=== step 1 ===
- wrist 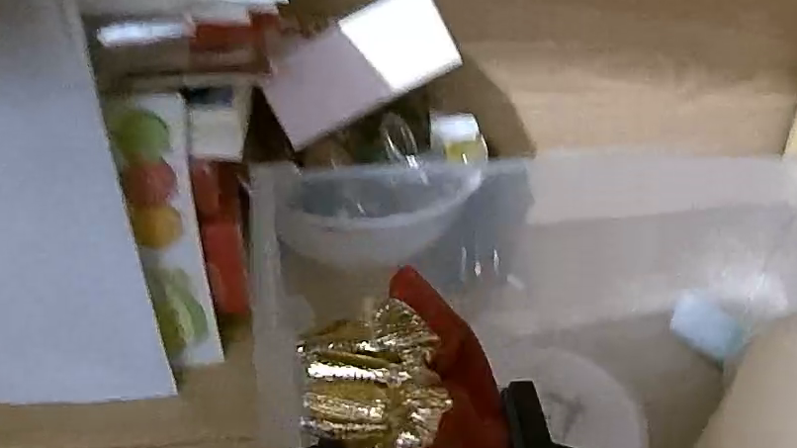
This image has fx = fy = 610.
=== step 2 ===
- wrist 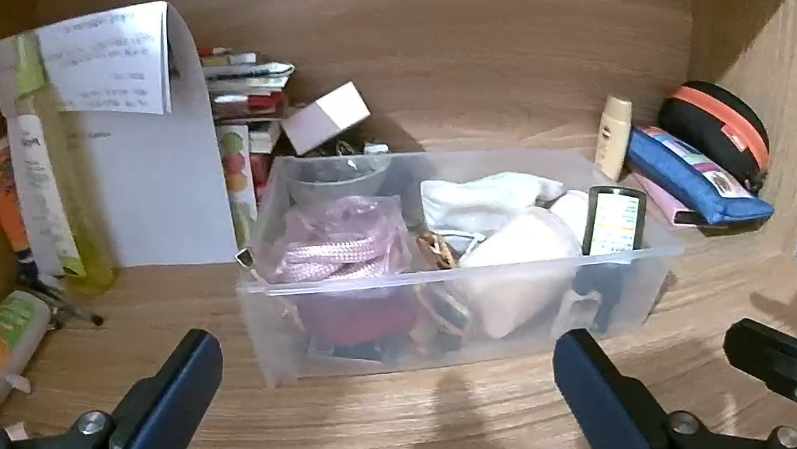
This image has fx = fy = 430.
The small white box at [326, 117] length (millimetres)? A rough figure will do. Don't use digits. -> seventy-one millimetres
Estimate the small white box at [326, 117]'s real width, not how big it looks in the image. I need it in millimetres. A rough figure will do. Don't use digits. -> thirty-six millimetres
